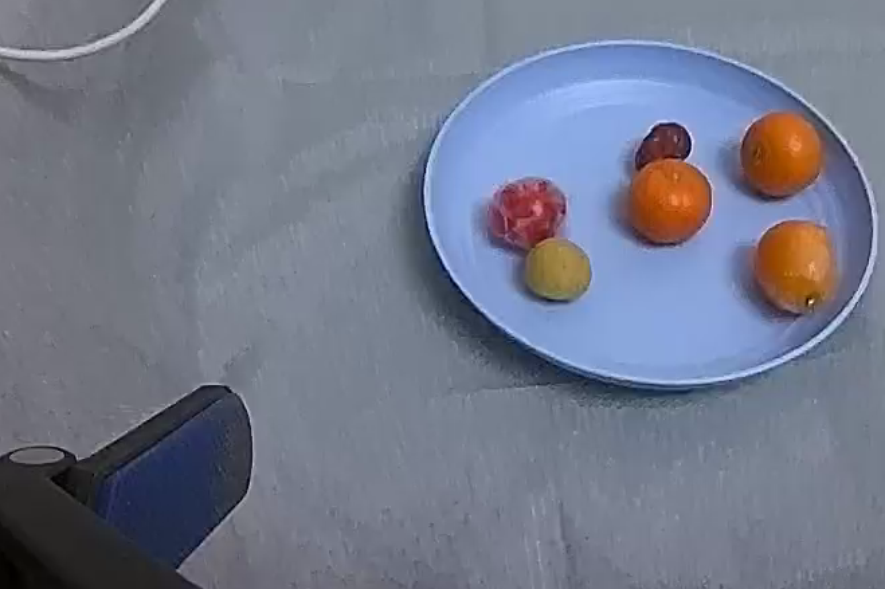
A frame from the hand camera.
1. Tapping the small orange fruit at pixel (666, 201) on its right edge sends it which way, away from the centre or toward the centre of the image?
Toward the centre
2. Would the centre of the photo get closer to the blue plate at pixel (666, 317) if the blue plate at pixel (666, 317) were nudged slightly rightward?
No
3. Is the blue plate at pixel (666, 317) farther from the right or left edge of the photo?
Left
4. The left gripper takes the blue plate at pixel (666, 317) and the right gripper takes the small orange fruit at pixel (666, 201), both held across their width. Which gripper is opened further, right arm or left arm?
Left arm
5. A slot cut to match the width of the small orange fruit at pixel (666, 201) is used for the blue plate at pixel (666, 317). Is the slot too wide or too narrow for it?
Too narrow
